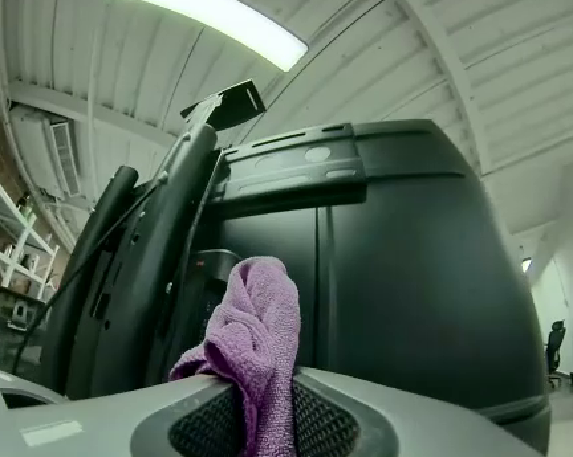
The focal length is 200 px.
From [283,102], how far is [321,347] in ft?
5.801

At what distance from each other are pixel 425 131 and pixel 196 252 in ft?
1.592

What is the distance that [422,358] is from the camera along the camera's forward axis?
0.503 feet

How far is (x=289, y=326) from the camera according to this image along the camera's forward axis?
9.9 centimetres

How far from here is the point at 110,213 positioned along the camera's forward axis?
296mm

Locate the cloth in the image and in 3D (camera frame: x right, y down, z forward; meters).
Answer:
(257, 347), at (-0.013, 0.058, 0.086)

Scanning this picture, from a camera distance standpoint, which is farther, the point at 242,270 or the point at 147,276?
the point at 147,276

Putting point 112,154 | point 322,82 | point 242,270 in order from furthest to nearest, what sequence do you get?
point 112,154, point 322,82, point 242,270

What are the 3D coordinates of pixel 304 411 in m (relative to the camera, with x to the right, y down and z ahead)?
(0.011, 0.088, 0.073)

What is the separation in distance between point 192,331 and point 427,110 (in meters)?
2.112

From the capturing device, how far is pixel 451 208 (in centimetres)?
24.7

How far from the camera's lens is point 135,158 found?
6.356 feet

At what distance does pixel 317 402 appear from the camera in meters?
0.068

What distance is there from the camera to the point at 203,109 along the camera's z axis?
1.518ft

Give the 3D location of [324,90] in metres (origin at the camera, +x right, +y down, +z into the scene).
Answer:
(0.299, -1.063, 1.432)

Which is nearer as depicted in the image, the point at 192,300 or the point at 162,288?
the point at 162,288

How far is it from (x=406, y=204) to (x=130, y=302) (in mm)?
344

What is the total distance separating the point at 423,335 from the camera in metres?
0.167
